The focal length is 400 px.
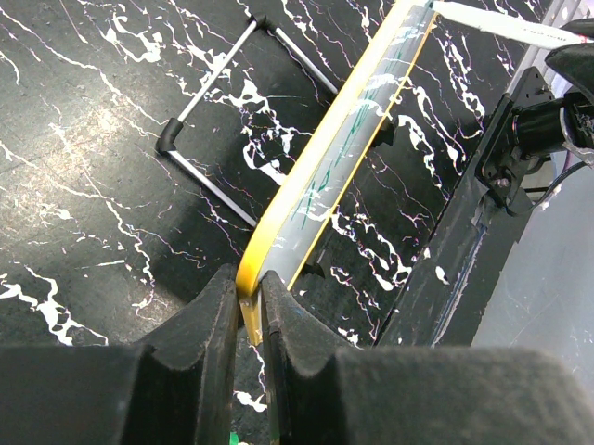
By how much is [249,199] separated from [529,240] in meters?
0.406

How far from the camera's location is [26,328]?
23.1 centimetres

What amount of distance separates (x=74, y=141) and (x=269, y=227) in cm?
20.8

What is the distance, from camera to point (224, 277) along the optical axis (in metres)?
0.128

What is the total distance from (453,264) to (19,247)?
415 millimetres

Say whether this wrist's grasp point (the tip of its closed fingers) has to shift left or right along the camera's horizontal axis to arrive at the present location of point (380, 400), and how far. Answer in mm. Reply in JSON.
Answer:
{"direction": "right", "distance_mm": 25}

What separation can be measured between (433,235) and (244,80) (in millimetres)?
259

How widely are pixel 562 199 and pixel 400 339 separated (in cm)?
35.9

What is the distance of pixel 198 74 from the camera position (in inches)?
12.01

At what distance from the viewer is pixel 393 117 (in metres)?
0.422

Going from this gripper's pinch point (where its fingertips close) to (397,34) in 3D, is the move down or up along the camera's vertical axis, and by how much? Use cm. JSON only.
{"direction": "up", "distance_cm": 8.5}

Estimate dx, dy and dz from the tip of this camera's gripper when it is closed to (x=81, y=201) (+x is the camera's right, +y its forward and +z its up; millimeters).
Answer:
(-125, 105, 33)

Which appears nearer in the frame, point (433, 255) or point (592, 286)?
point (433, 255)

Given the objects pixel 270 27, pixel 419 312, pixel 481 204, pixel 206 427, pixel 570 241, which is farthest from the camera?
pixel 570 241

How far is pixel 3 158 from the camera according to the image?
9.03 inches

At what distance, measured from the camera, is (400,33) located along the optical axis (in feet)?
0.487

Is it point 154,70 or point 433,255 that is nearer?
point 154,70

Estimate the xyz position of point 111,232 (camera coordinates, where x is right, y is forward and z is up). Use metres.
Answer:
(-0.127, 0.263, -0.007)

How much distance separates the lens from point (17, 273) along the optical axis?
23.0cm

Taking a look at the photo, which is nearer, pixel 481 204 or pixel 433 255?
pixel 433 255

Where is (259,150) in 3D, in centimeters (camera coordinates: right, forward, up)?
(-3.2, 33.2, 5.9)

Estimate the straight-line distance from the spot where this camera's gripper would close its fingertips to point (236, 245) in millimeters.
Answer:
170

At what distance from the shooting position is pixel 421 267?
0.434m

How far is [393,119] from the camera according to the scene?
421 millimetres

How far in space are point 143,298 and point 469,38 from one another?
472mm

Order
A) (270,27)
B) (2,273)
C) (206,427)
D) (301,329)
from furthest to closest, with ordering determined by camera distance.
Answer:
(270,27) > (2,273) > (301,329) > (206,427)

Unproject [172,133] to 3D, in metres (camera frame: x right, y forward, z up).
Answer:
(-0.092, 0.288, 0.066)
